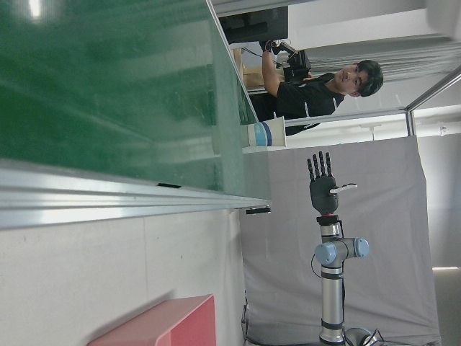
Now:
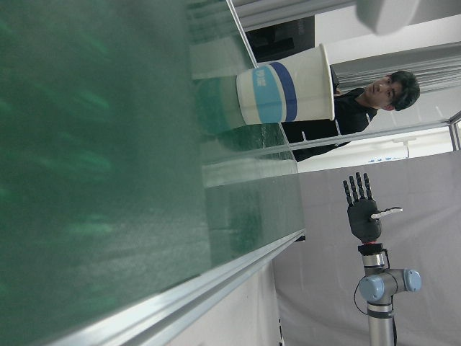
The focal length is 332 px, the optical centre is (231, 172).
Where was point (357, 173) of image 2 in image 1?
[320, 152]
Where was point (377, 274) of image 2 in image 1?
[331, 242]
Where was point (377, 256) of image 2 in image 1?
[333, 226]
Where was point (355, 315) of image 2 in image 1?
[313, 281]
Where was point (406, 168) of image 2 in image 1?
[365, 150]
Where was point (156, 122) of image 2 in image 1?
[156, 83]
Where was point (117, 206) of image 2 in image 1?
[138, 127]
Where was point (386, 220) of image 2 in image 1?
[344, 195]
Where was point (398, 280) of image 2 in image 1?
[349, 247]
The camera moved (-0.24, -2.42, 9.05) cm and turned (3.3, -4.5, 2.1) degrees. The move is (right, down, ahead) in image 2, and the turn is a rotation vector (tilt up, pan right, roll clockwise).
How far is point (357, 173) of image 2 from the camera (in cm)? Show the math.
Same point in image 1: (320, 152)
Lens distortion: small
With the camera's turn undone = (320, 152) rotated by (-3.3, 4.5, -2.1) degrees = (348, 167)
Parallax in x = 348 − 357 = -9 px, too small to triangulate
Depth ≈ 132.2 cm
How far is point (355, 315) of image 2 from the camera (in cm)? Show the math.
Same point in image 1: (313, 281)
Lens distortion: small
With the camera's turn undone = (313, 281) rotated by (-3.3, 4.5, -2.1) degrees = (348, 302)
Parallax in y = 302 − 315 = -13 px
Pixels from centre = 302 − 172 = 130 px
Depth = (focal length × move down − pixels from centre × move ahead) / parallax = (332 × (-2.42) − 130 × 9.05) / (-13) = (-803.44 − 1176.5) / (-13) = -1979.94 / (-13) = 152.3 cm
